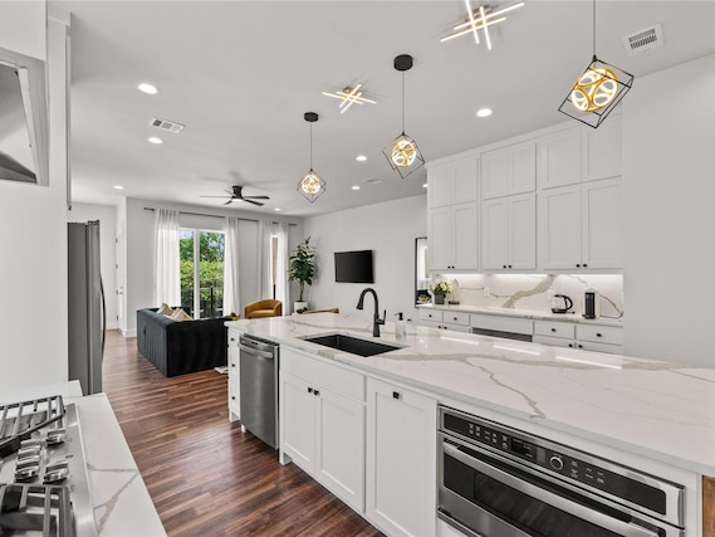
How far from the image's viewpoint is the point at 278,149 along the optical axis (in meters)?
4.21

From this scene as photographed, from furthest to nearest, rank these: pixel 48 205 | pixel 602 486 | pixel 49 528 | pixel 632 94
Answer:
pixel 632 94 → pixel 48 205 → pixel 602 486 → pixel 49 528

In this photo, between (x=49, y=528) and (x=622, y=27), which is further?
(x=622, y=27)

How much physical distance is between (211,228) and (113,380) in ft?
14.7

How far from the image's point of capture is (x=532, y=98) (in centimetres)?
304

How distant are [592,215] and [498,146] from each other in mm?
1285

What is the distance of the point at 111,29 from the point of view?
209cm

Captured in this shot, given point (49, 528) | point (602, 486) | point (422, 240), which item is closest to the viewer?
point (49, 528)

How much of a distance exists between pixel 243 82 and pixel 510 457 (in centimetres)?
295

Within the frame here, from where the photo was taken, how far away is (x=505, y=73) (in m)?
2.64

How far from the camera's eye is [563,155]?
3.56 meters

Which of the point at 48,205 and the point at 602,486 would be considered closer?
the point at 602,486

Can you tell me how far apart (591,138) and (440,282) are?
2.28 metres

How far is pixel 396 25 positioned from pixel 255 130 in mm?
2018

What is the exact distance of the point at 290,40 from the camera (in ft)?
7.31

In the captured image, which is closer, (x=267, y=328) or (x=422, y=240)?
(x=267, y=328)

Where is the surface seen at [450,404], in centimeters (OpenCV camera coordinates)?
(38, 55, 143)

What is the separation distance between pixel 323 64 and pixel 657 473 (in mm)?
2730

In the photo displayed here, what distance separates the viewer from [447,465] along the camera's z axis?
144 centimetres

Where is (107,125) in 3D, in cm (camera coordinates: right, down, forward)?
(-253, -145, 349)

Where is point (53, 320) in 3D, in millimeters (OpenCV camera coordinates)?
(-1635, 277, 1853)

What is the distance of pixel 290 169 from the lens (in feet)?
16.5

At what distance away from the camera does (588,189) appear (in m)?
3.40
